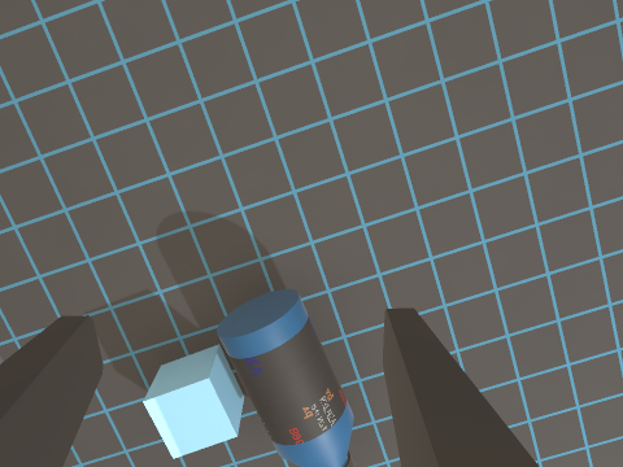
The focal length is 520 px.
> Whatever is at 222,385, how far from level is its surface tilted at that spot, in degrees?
90
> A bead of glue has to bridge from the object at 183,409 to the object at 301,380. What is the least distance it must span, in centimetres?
1.3
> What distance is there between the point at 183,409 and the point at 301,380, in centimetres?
7.9
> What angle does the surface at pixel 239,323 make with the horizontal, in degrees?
90
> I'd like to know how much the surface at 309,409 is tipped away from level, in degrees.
19
